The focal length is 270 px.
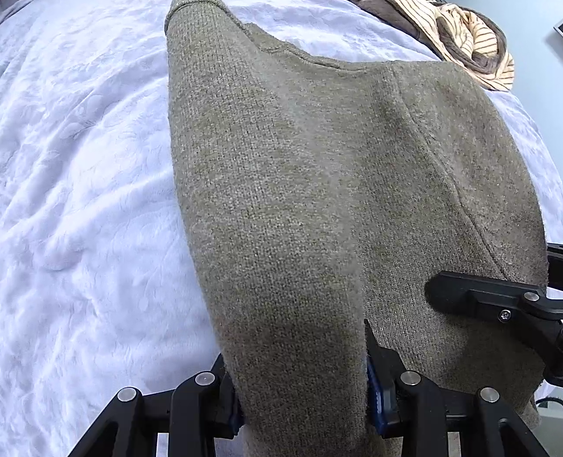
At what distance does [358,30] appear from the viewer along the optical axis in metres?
0.42

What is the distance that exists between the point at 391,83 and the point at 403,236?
0.12 meters

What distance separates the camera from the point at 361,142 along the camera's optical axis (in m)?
0.16

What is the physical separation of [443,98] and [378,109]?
5.0cm

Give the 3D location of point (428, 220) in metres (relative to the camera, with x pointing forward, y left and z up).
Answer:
(0.136, -0.082, 0.006)

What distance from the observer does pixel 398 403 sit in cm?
6.0

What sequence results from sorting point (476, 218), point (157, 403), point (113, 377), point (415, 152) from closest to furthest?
1. point (157, 403)
2. point (476, 218)
3. point (415, 152)
4. point (113, 377)

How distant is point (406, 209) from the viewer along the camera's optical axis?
0.14m

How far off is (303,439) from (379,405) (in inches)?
1.02

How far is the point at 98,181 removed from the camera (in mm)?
264

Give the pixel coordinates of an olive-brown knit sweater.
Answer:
(327, 204)

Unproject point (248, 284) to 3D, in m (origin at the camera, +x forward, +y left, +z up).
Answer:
(0.077, 0.010, -0.016)

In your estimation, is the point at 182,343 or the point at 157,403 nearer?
the point at 157,403

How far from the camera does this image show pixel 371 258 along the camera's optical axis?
133 millimetres

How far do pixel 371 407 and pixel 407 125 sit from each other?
16.0 centimetres

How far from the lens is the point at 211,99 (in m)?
0.12

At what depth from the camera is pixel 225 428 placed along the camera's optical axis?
58 mm

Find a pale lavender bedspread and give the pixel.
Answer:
(66, 222)

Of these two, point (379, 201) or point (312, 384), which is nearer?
point (312, 384)
